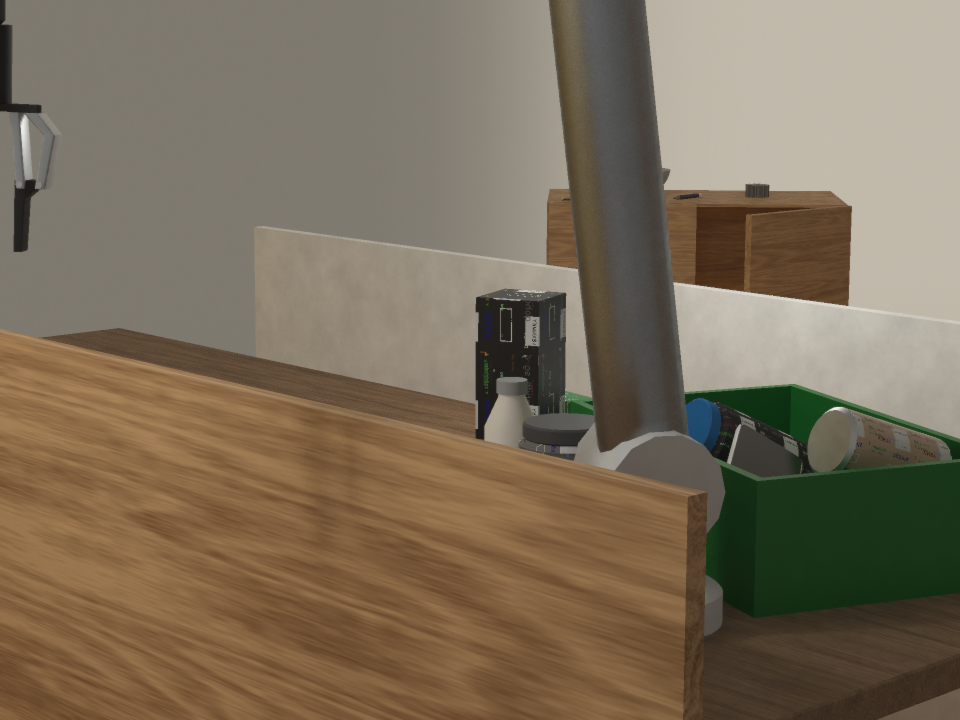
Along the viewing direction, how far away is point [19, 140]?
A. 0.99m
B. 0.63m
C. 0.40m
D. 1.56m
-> D
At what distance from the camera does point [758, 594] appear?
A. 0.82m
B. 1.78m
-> B
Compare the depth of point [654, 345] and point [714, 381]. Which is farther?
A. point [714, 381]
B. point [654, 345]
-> A
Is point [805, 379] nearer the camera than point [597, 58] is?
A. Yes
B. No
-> B
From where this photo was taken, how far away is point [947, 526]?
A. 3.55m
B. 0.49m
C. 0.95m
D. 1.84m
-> D
